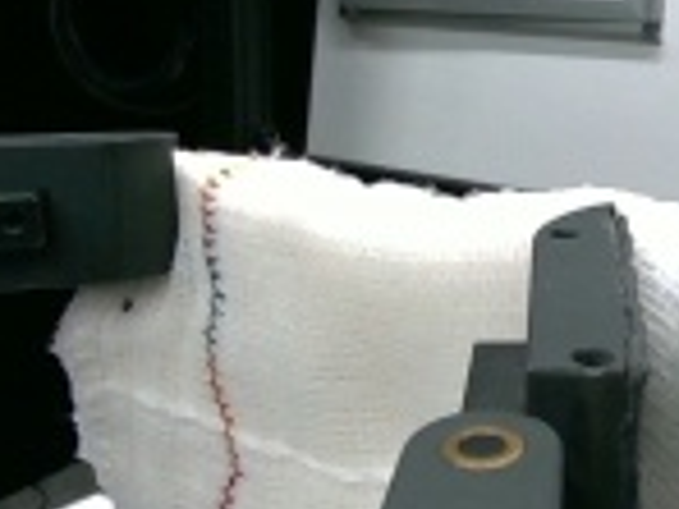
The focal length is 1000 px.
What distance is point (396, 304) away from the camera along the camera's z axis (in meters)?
0.128

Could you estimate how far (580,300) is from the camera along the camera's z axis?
8.5 centimetres

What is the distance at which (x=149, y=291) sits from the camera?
17.7 cm

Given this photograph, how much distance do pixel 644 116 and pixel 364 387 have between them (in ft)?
4.669

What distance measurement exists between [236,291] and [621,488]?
0.095 meters

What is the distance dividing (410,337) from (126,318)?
68 millimetres

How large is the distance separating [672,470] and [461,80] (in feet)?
5.366

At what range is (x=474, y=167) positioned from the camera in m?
1.697

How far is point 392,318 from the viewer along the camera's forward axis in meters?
0.129

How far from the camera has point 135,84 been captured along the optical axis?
167.3cm

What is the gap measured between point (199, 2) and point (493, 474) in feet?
5.362

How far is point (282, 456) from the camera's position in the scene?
0.151 meters

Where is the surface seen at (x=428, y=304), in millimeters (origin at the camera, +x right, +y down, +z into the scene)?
(11, 6, 123)

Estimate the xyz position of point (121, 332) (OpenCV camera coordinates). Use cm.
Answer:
(-3.5, 1.3, 18.0)

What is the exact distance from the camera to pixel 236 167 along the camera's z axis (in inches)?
6.88

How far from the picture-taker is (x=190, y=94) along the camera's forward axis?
1721mm

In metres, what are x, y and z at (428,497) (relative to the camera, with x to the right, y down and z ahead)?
(0.006, 0.015, 0.063)

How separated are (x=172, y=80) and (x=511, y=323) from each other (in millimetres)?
1641
